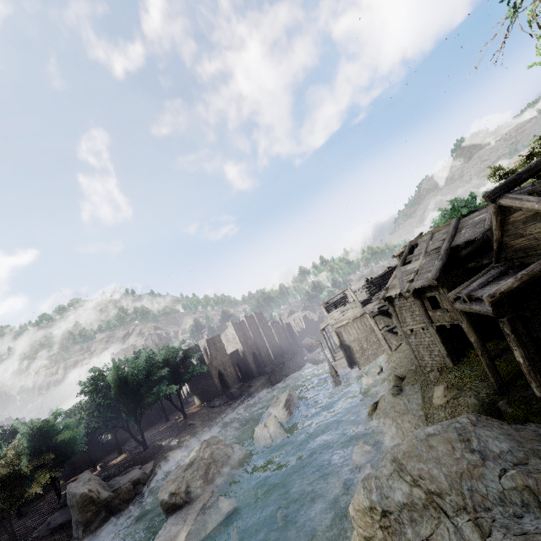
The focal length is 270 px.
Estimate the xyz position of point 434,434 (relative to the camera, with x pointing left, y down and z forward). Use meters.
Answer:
(-5.63, 5.63, 9.30)

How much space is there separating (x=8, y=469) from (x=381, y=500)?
2739cm

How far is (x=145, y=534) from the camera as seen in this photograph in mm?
19344

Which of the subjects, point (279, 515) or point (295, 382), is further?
point (295, 382)

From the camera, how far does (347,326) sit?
35.9 meters

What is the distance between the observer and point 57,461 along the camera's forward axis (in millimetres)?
25547

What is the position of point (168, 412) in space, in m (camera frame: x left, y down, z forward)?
(19.69, 27.53, 52.28)

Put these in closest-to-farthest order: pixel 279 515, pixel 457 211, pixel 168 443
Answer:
pixel 279 515
pixel 168 443
pixel 457 211

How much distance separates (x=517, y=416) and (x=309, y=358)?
163 feet

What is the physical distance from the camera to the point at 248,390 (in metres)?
48.8

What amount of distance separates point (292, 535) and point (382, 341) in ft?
82.4

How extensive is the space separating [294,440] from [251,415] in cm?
1400

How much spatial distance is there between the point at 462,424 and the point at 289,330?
6969cm

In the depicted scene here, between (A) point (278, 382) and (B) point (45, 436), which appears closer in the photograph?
(B) point (45, 436)

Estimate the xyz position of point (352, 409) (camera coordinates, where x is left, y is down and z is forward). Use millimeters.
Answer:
(-7222, 12185, 23703)

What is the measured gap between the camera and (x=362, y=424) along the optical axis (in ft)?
65.3

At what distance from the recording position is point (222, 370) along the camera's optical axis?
49312mm

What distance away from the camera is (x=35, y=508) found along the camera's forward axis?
2923cm

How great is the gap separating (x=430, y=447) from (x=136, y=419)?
33.9m

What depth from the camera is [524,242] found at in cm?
992

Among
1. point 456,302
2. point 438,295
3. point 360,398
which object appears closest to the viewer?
point 456,302

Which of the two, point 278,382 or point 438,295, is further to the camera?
point 278,382

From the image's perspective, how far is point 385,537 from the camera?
26.2ft
